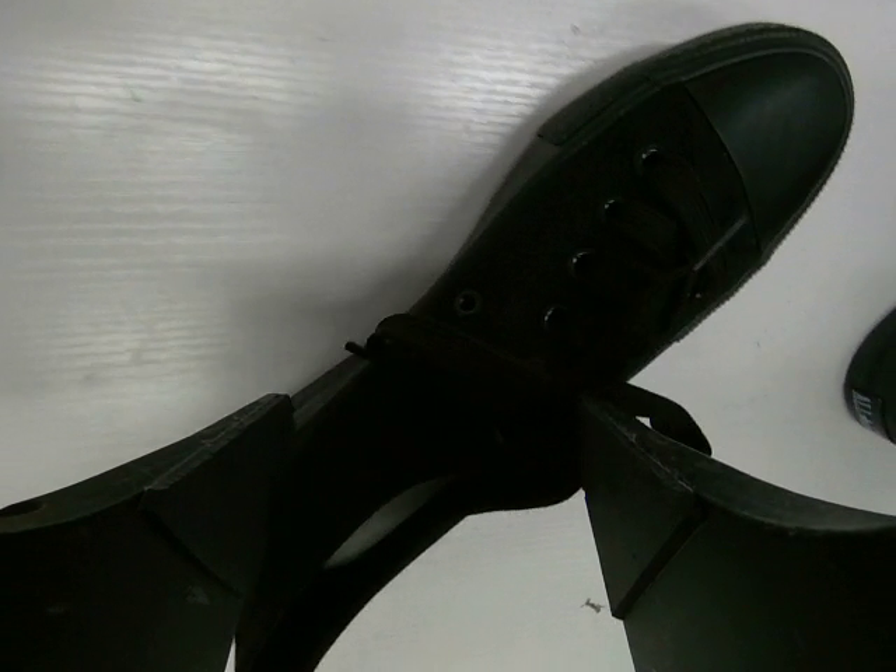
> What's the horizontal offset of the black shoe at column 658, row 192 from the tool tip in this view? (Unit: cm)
6.9 centimeters right.
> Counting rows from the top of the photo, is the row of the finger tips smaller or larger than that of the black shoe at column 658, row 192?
Larger.
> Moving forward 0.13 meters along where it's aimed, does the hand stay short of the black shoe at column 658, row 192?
Nope.
